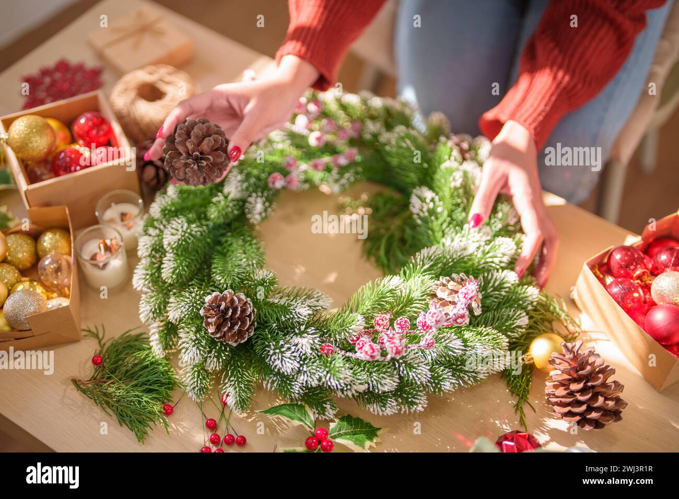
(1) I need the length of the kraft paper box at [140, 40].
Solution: approx. 13.3 cm
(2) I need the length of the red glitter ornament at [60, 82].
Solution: approx. 9.1 cm
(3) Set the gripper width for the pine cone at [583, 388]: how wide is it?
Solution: approx. 6.9 cm
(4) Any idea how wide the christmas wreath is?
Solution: approx. 43.4 cm
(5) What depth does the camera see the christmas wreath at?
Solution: approx. 87.4 cm
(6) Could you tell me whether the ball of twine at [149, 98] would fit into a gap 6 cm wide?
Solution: no
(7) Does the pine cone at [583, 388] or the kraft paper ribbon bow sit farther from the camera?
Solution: the kraft paper ribbon bow
